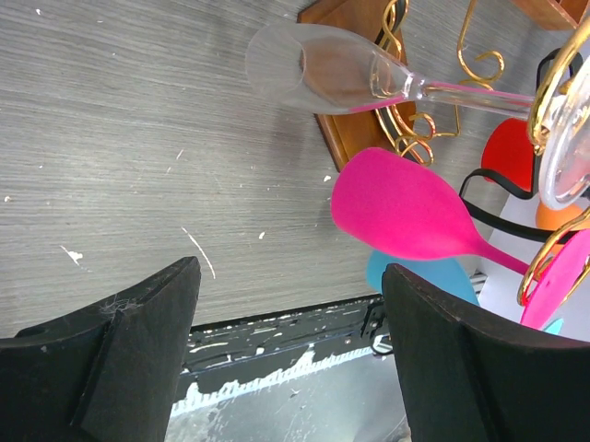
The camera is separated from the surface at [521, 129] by 425 mm.
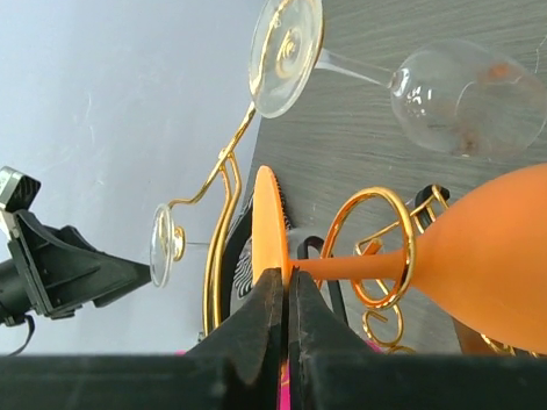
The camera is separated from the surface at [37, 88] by 768 mm.
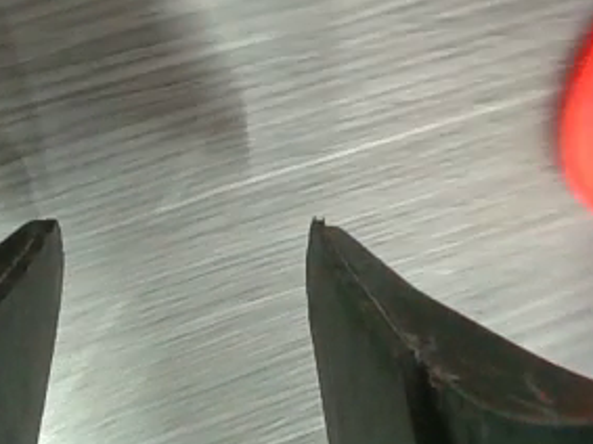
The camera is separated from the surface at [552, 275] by 241 mm.
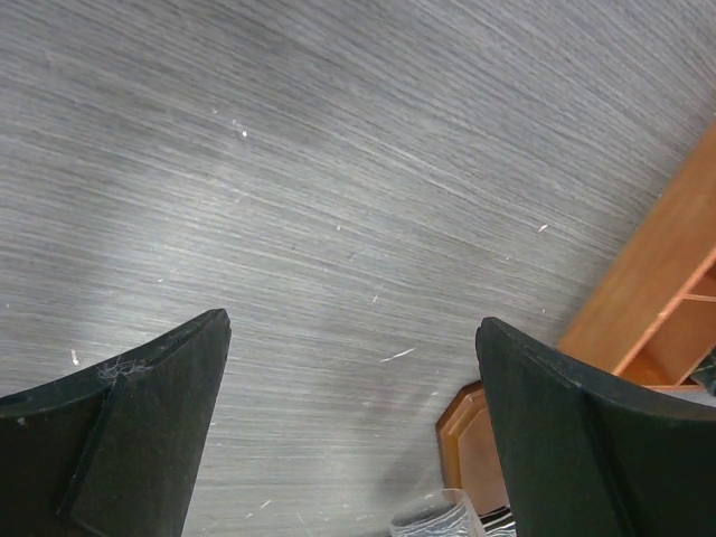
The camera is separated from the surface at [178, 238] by 202 mm.
